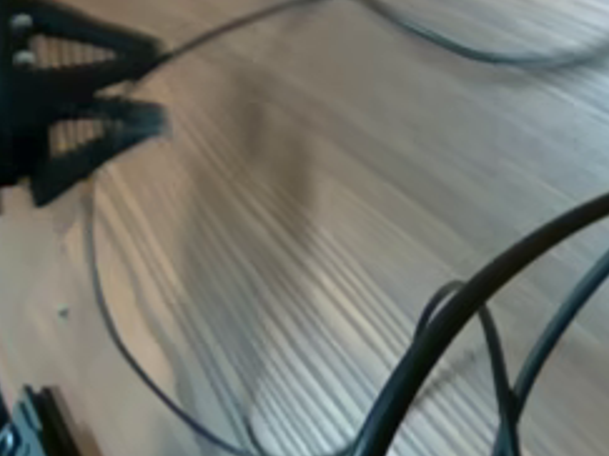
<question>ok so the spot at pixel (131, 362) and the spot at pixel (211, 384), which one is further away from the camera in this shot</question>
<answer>spot at pixel (131, 362)</answer>
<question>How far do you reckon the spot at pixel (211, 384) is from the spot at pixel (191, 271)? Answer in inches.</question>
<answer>2.7</answer>
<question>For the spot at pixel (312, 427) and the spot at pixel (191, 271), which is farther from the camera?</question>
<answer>spot at pixel (191, 271)</answer>
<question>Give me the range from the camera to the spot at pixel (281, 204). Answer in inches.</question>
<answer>16.2</answer>
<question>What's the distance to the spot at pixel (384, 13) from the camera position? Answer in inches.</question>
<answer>15.1</answer>
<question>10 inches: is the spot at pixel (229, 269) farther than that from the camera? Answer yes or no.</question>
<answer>Yes</answer>
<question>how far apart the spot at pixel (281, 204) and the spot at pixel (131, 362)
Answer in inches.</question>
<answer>6.2</answer>
